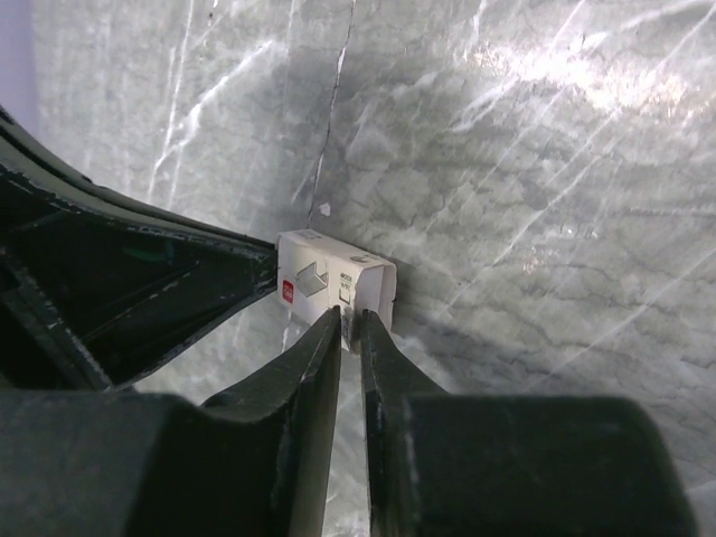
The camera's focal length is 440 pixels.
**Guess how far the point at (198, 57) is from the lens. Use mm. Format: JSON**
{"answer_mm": 238}

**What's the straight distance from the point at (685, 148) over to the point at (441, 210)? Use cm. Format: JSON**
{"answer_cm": 7}

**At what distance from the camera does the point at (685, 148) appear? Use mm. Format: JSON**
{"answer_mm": 96}

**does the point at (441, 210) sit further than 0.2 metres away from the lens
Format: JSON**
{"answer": false}

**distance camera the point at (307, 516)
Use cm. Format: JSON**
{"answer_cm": 8}

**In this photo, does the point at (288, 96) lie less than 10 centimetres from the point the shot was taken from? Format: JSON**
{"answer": false}

